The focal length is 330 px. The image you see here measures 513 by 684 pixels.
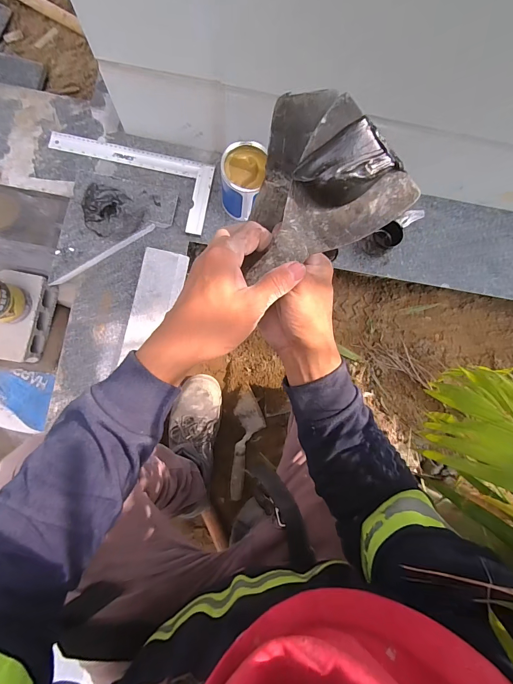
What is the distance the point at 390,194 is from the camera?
0.859ft

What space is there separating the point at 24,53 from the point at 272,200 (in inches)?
42.77

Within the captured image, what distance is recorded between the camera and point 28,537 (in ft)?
0.73

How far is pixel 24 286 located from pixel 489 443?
177.4cm

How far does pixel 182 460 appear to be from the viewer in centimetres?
58.9

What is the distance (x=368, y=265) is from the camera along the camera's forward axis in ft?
2.48

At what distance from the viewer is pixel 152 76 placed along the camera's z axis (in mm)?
611

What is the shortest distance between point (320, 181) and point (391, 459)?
0.920 feet

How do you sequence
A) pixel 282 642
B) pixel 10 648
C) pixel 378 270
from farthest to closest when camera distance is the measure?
1. pixel 378 270
2. pixel 10 648
3. pixel 282 642

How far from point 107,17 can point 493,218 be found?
2.937 feet

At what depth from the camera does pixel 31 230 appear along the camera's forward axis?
1143 mm

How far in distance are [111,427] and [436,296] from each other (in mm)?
885

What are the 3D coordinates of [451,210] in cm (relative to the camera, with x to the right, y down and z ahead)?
(46.8, -31.5, 79.4)

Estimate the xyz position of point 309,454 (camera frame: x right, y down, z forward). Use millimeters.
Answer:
(58, 122, 362)

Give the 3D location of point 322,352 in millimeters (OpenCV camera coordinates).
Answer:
(62, 10, 314)

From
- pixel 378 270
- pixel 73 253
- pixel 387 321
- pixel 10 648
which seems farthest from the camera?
pixel 387 321

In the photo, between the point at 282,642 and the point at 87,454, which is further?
the point at 87,454

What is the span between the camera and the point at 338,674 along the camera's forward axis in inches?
6.15

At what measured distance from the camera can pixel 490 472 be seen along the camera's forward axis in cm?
26.2

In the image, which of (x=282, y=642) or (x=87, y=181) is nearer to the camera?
(x=282, y=642)

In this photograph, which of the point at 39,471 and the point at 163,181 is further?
the point at 163,181

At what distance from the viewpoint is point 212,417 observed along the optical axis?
0.73 meters

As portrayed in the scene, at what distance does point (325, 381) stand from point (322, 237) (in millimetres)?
135
